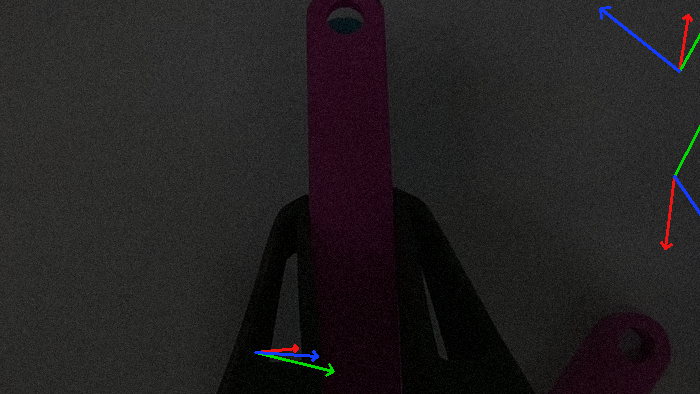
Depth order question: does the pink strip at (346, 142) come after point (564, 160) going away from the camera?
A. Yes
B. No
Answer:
B
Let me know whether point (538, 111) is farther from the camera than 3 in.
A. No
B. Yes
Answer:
B
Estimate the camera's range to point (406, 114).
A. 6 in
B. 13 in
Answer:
A
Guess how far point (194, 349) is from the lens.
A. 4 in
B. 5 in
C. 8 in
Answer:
B
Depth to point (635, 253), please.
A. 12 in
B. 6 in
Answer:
B
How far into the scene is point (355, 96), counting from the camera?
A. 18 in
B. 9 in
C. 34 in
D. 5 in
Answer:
D
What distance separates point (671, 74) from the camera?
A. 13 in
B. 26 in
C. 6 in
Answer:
C
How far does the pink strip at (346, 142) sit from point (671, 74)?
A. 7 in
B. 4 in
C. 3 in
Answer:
B
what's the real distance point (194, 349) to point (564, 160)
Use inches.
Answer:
5 in.
